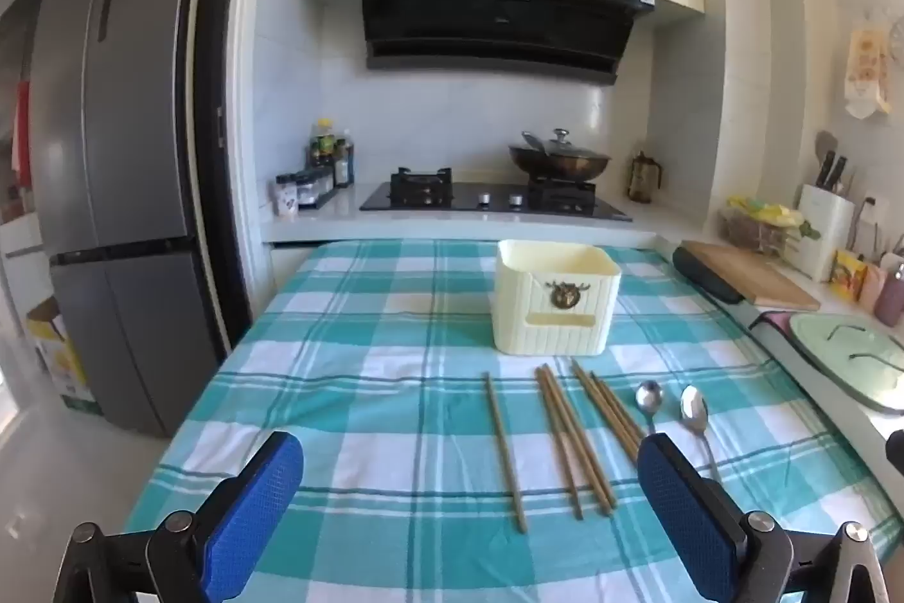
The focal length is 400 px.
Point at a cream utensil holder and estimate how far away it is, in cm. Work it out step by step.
Pixel: (556, 293)
Opposite edges: (494, 295), (613, 304)
Span in pixels = √((613 - 494)² + (304 - 295)²) = 119 px
True span ≈ 15.8 cm
Depth = focal length · true span / span in pixels = 400 · 15.8 / 119 = 53.1 cm
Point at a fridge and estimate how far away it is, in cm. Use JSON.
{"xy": [138, 234], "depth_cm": 78.8}
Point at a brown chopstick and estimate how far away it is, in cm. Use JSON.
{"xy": [491, 397], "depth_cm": 45.1}
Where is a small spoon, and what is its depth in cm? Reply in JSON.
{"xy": [691, 403], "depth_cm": 41.7}
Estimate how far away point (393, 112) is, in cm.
125.7
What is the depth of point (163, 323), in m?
0.916
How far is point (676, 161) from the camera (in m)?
1.134
